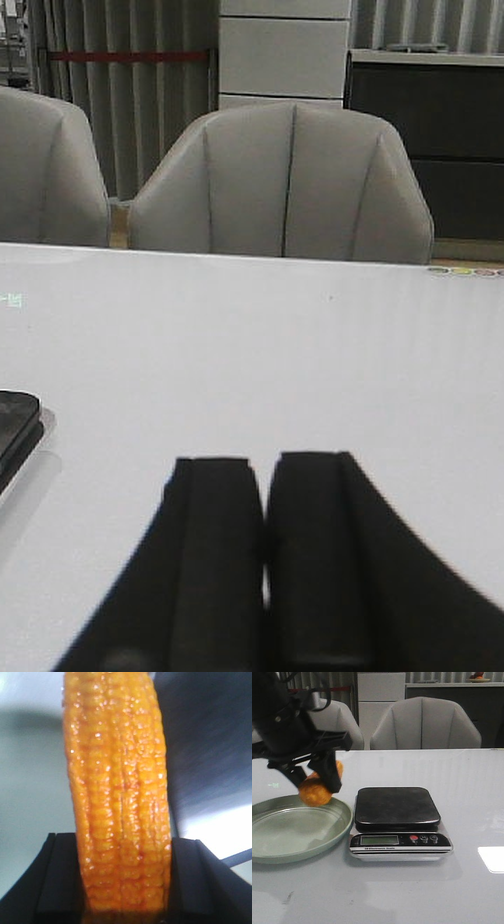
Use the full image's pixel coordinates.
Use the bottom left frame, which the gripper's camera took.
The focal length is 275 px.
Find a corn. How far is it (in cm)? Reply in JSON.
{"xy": [121, 801], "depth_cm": 9.2}
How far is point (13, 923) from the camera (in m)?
0.068
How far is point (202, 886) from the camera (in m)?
0.088
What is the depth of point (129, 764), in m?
0.093
